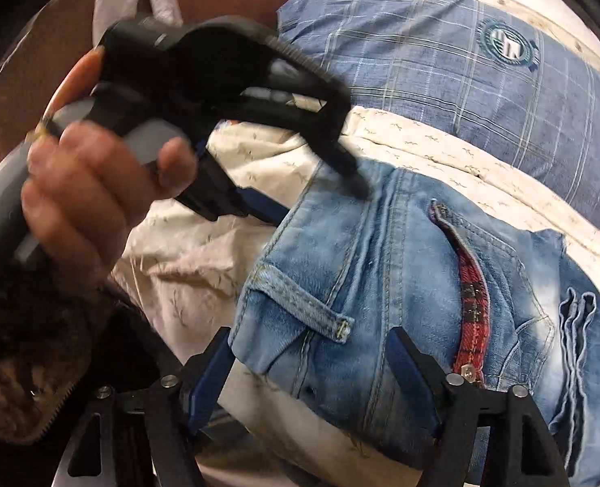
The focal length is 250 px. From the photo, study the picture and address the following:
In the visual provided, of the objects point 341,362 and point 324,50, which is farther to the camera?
point 324,50

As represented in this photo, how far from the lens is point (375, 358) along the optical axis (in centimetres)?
10.8

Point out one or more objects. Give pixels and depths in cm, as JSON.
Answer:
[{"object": "jeans", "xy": [406, 278], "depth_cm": 12.6}]

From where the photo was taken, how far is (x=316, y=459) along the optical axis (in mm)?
108

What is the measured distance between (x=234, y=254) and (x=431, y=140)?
41.2 cm

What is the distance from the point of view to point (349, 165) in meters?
0.143

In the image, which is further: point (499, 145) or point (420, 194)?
point (499, 145)

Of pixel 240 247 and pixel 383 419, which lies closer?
pixel 383 419

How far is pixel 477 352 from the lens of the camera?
96 millimetres

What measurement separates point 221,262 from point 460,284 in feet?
0.514

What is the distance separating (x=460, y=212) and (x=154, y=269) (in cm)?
25.5

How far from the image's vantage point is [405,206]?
158mm

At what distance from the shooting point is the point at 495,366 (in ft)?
0.307

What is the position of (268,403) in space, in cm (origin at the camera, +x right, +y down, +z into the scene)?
(-2.1, 9.9, 13.3)

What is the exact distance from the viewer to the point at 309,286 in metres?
0.122

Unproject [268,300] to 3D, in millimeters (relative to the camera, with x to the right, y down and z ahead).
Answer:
(-15, 27, 117)

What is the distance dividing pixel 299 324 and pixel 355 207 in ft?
0.270

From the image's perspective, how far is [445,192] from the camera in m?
0.170
